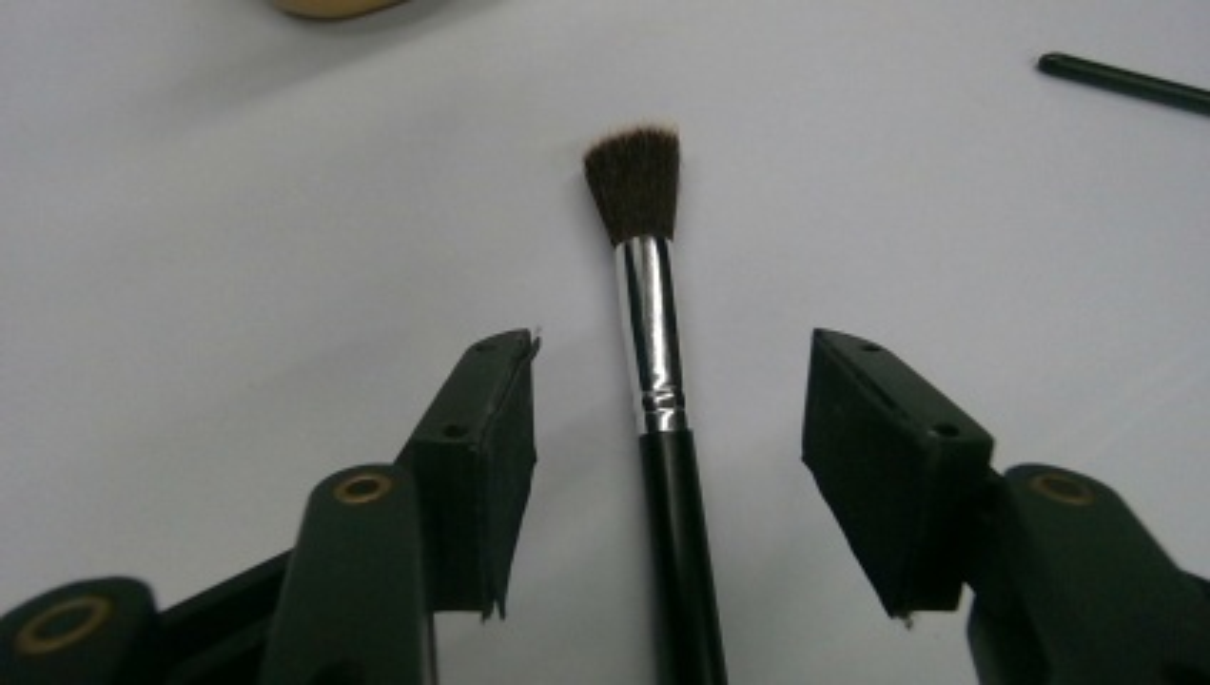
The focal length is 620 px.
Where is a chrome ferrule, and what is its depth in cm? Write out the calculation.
Location: (640, 255)
Opposite edges: (640, 237), (660, 430)
Size in pixels = sqrt((660 - 640)^2 + (430 - 237)^2) = 194 px
Real size ≈ 4.6 cm
Depth = focal length * real size / size in pixels = 620 * 4.6 / 194 = 14.7 cm
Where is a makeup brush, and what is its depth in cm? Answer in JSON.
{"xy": [632, 164], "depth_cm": 15.5}
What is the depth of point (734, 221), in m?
0.16
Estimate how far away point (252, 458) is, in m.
0.13
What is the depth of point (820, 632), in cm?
12.4
